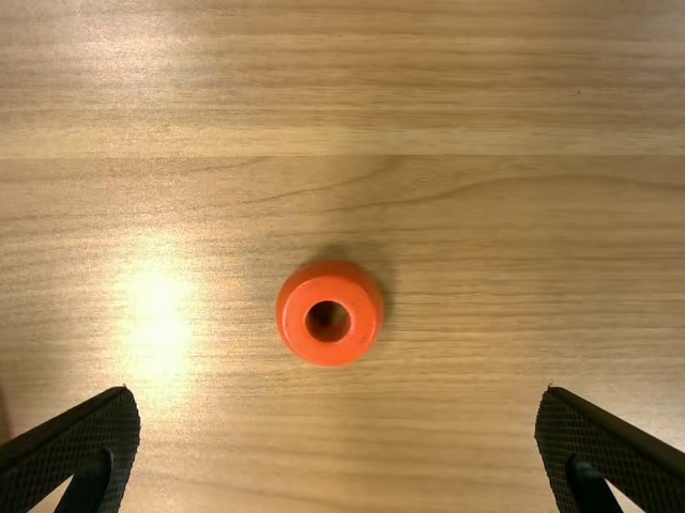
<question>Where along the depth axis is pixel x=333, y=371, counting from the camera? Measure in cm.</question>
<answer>18.7 cm</answer>
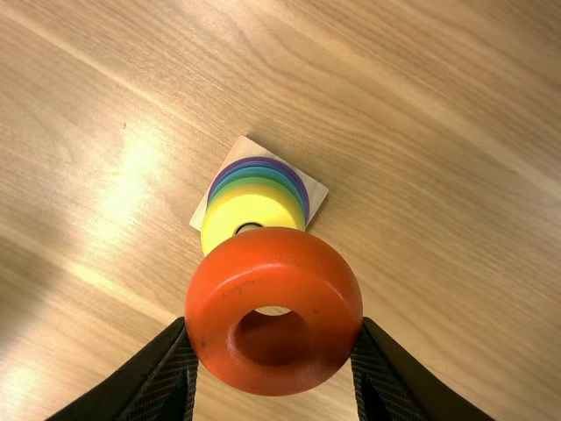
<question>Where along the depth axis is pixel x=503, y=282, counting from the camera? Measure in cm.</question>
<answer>30.7 cm</answer>
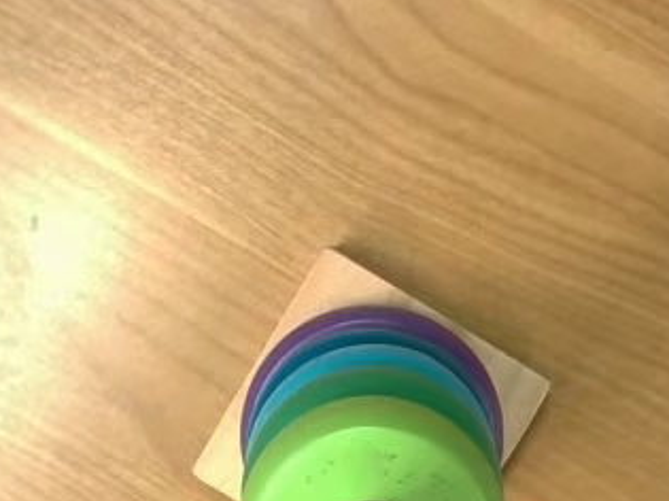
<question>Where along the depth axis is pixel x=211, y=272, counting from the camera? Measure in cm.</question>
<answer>27.6 cm</answer>
